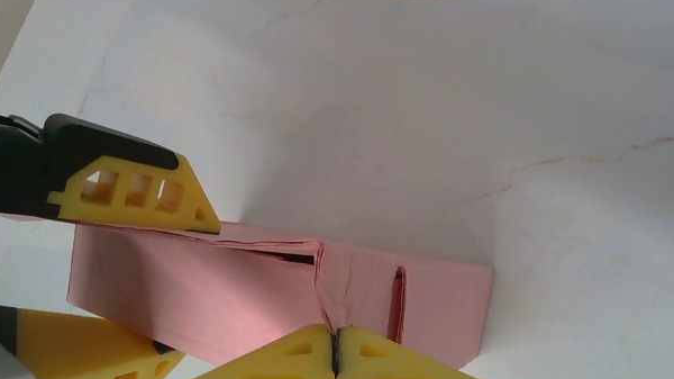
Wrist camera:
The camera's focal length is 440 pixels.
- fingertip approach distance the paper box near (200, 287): 4.1 centimeters.
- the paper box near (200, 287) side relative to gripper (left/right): Left.
